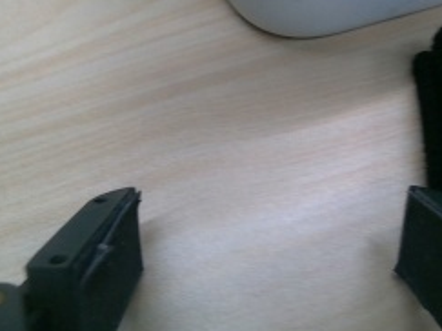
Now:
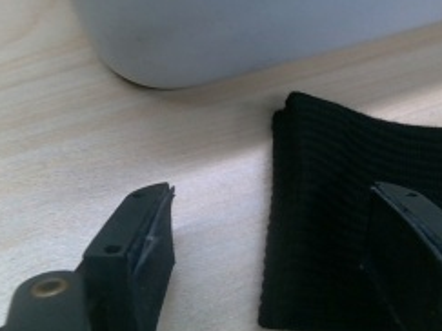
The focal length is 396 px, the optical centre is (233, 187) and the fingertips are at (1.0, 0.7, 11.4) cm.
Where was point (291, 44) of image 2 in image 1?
out of view
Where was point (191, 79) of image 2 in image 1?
[332, 22]
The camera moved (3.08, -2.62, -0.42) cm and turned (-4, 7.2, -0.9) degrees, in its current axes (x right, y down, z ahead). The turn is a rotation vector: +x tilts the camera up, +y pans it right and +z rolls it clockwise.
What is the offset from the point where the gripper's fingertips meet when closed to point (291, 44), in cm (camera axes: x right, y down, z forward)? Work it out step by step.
Same point in image 1: out of view, so can't triangulate
Depth by eye ~ 13.4 cm
Right of the camera = (x - centre x) * depth / focal length = (291 - 233) * 13.4 / 396 = 2.0 cm
Down from the camera = (y - centre y) * depth / focal length = (44 - 187) * 13.4 / 396 = -4.8 cm
Offset = (right, down, depth) - fingertips = (2.0, -4.8, 13.4) - (1.0, 0.7, 11.4) = (1.0, -5.5, 2.0) cm
Would closing now pinch that exact spot? no
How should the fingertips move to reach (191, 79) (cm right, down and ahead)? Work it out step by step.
Same point in image 1: (332, 22)
Lens distortion: small
Corrected for the turn = (332, 22) rotated by (4, -7.2, 0.9) degrees = (286, -6)
Shift in x = 286 - 191 = 95 px
Pixels from centre = 286 - 233 = 53 px
Depth = (focal length * move right - pixels from centre * move ahead) / shift = (396 * 3.08 - 53 * (-0.42)) / 95 = (1219.68 - (-22.26)) / 95 = 1241.94 / 95 = 13.1 cm
Right of the camera = (x - centre x) * depth / focal length = (191 - 233) * 13.1 / 396 = -1.4 cm
Down from the camera = (y - centre y) * depth / focal length = (79 - 187) * 13.1 / 396 = -3.6 cm
Offset = (right, down, depth) - fingertips = (-1.4, -3.6, 13.1) - (1.0, 0.7, 11.4) = (-2.4, -4.3, 1.7) cm
Would closing now pinch that exact spot? no
